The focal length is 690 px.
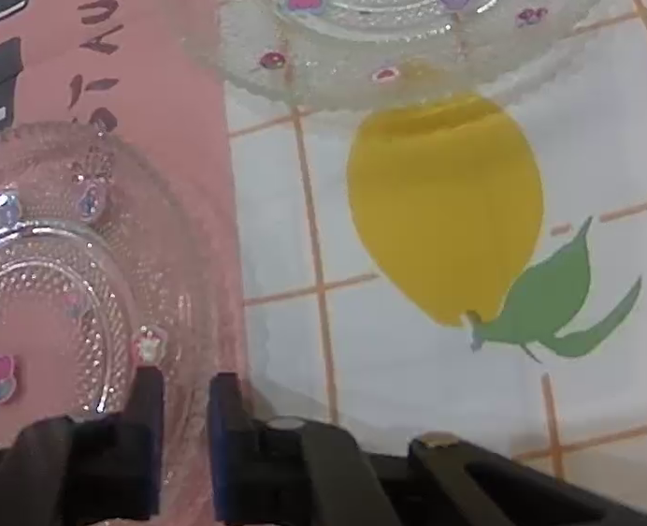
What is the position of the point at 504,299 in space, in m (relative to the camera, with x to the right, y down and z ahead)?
(0.042, 0.008, 0.158)

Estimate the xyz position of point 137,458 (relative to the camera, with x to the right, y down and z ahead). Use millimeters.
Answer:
(-25, 27, 93)

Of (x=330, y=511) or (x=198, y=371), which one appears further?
(x=198, y=371)

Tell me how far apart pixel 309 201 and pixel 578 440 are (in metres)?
0.090

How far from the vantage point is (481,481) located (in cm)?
8.5

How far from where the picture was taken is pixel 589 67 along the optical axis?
0.166m

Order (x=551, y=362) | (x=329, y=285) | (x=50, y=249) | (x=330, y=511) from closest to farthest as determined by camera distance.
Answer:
(x=330, y=511) → (x=551, y=362) → (x=329, y=285) → (x=50, y=249)

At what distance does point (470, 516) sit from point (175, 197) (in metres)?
0.144

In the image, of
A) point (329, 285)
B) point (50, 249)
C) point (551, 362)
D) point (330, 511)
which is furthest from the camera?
point (50, 249)

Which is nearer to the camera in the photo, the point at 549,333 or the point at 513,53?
the point at 549,333

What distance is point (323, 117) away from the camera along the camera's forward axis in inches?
7.40

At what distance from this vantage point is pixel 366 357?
16.5 cm

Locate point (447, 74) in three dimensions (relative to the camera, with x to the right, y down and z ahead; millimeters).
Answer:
(34, -49, 179)

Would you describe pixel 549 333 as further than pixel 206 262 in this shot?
No

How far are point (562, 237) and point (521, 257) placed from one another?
0.011m

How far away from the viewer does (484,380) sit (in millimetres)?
154

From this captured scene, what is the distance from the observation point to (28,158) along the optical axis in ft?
0.724

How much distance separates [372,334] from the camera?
167mm

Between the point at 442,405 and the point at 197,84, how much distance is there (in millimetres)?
119

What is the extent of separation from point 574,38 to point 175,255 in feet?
0.404

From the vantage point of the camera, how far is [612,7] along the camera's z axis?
168 mm

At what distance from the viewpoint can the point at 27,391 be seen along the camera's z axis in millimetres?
194

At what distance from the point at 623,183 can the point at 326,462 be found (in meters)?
0.107
